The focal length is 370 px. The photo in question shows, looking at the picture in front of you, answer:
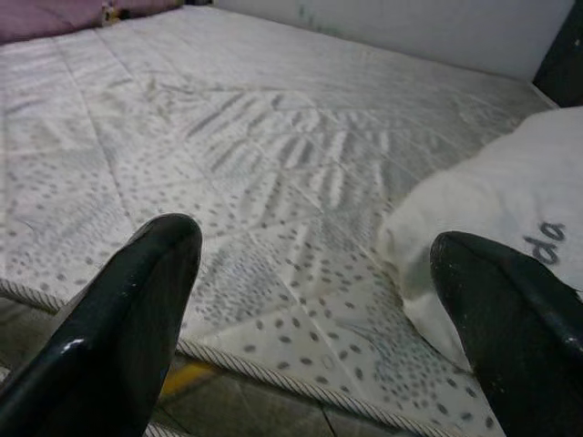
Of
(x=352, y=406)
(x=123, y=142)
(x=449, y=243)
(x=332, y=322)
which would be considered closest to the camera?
(x=449, y=243)

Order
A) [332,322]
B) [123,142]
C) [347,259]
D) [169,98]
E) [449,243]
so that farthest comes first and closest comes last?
[169,98] → [123,142] → [347,259] → [332,322] → [449,243]

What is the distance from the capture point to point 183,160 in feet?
1.526

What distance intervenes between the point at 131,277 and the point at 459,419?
0.270 m

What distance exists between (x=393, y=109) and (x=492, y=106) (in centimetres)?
36.5

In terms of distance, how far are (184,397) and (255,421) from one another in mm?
53

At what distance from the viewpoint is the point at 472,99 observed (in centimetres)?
98.9

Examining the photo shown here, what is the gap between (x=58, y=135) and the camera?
1.516 ft

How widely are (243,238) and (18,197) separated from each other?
0.725ft

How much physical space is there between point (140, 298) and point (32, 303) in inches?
10.58

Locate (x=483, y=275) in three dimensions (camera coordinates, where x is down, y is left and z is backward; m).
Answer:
(0.012, -0.041, -0.079)

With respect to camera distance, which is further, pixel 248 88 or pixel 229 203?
pixel 248 88

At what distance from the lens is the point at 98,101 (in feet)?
1.847

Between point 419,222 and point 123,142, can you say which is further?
point 123,142

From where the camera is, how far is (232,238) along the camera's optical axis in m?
0.363

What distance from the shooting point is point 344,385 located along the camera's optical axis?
0.261m

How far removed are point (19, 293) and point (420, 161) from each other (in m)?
0.543

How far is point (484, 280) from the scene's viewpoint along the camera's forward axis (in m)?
0.079

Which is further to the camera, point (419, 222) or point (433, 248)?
point (419, 222)

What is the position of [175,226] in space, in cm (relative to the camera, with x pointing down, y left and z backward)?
(0.2, 2.9, -9.1)

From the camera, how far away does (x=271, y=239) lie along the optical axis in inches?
14.63

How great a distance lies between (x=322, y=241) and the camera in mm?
384

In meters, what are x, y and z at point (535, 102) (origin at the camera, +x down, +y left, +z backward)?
(-0.341, -0.707, -1.075)
